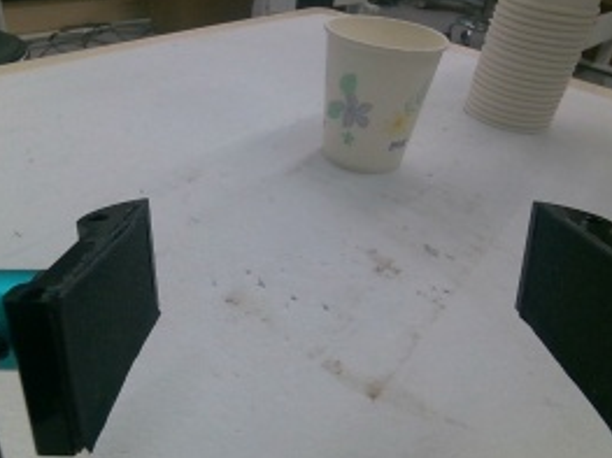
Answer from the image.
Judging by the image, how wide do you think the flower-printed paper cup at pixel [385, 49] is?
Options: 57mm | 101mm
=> 57mm
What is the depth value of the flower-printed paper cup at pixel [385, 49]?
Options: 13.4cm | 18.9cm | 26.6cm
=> 26.6cm
